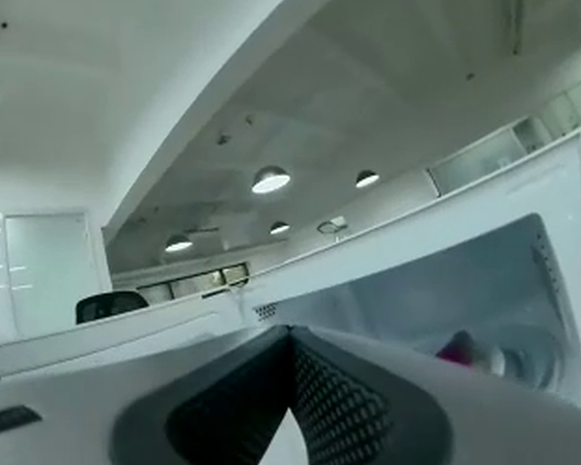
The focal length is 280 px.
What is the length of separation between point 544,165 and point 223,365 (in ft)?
0.665

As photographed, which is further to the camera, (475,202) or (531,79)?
(531,79)

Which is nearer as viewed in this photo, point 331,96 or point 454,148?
point 331,96

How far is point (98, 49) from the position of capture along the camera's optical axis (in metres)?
1.753

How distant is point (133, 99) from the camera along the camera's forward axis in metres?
2.052

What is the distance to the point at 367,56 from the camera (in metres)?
2.473

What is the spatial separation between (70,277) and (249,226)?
10.547 feet

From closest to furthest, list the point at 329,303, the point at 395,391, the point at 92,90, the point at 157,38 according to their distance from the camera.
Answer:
the point at 395,391, the point at 329,303, the point at 157,38, the point at 92,90

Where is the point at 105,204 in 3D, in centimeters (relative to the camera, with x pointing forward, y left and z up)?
(282.5, 206.2, 26.7)

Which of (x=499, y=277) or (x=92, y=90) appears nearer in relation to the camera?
(x=499, y=277)

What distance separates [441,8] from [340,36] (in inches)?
41.09

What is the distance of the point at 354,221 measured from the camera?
16.604 feet

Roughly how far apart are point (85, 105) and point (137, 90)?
75.3 centimetres

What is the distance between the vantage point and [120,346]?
0.210 metres

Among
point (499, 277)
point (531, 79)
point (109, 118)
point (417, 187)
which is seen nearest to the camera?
point (499, 277)

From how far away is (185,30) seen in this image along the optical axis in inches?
59.19

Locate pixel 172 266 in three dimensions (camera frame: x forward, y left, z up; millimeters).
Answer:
(4835, 2077, -624)

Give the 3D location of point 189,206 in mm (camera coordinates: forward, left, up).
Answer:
(4343, 1607, 395)

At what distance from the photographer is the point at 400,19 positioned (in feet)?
6.726

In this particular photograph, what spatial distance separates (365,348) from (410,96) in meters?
3.992

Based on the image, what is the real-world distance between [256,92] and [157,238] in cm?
298.6

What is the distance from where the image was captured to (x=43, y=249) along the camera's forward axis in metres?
2.336

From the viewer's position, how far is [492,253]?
0.369 metres
